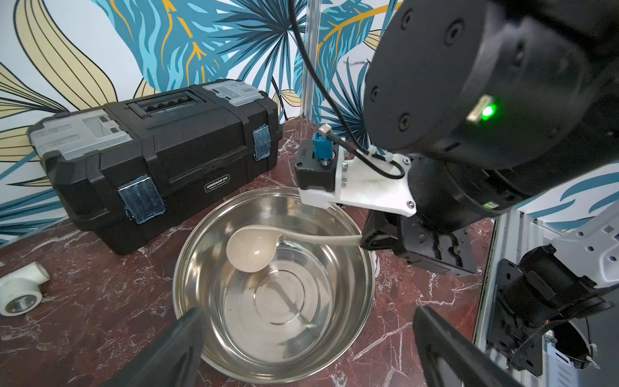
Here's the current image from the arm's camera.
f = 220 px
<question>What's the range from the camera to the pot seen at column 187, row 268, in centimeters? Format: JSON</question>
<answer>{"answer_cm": 28.3}</answer>
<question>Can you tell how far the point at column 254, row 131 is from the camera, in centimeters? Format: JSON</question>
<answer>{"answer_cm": 48.0}</answer>
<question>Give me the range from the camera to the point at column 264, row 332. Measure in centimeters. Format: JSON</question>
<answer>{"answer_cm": 33.4}</answer>
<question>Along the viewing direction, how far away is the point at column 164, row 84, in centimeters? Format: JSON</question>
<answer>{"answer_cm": 49.8}</answer>
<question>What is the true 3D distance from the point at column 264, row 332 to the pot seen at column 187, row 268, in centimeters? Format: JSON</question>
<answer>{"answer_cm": 15.1}</answer>
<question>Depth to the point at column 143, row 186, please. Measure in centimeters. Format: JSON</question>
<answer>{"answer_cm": 34.3}</answer>
